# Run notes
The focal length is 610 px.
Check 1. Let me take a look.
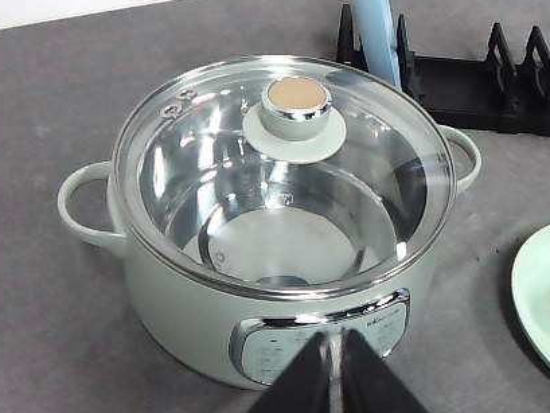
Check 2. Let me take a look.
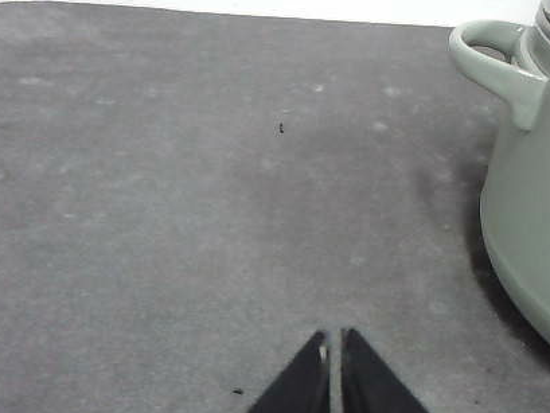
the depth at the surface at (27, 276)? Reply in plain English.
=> The surface at (27, 276) sits about 326 mm away.
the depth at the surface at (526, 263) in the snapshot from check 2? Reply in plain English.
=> It's 259 mm away.
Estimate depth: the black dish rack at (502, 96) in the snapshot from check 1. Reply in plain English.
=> Looks like 685 mm.
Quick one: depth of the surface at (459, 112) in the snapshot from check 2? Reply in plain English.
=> It's 506 mm away.
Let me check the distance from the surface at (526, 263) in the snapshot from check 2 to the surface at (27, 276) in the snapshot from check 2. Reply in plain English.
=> Roughly 243 mm.
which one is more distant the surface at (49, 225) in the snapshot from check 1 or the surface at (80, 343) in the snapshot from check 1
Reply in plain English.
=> The surface at (49, 225) in the snapshot from check 1, I'd say.
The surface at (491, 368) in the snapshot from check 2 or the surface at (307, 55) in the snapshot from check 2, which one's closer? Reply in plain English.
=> Going with the surface at (491, 368) in the snapshot from check 2.
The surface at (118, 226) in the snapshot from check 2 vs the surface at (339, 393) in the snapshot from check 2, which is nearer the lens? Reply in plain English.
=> Should be the surface at (339, 393) in the snapshot from check 2.
